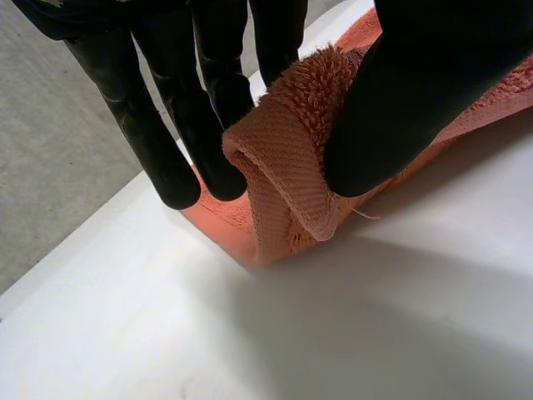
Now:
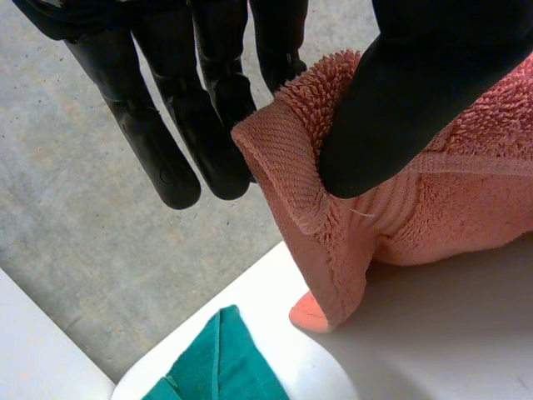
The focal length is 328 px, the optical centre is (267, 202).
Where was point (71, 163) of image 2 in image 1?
out of view
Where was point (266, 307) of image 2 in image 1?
[21, 317]
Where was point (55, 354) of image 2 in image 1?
out of view
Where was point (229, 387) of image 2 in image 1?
out of view
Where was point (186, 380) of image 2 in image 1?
out of view
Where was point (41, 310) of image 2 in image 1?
out of view
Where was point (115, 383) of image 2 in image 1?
out of view
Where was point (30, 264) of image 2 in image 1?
out of view
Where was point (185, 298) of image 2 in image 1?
out of view
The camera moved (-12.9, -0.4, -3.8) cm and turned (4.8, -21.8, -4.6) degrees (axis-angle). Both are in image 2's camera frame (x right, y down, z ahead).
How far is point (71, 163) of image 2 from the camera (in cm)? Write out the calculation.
Match in image 1: out of view, so can't triangulate
Depth by eye ≈ 59.8 cm
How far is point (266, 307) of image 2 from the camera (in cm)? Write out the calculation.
Match in image 1: (21, 317)
Lens distortion: small
Corrected for the turn = (21, 317) rotated by (-4.8, 21.8, 4.6) degrees = (167, 312)
Parallax in x = 167 − 266 = -99 px
Pixels from centre = 167 − 267 = -100 px
Depth = (focal length × move right − pixels from centre × move ahead) ÷ parallax = (328 × (-12.9) − (-100) × (-3.8)) ÷ (-99) = (-4231.2 − 380) ÷ (-99) = -4611.2 ÷ (-99) = 46.6 cm
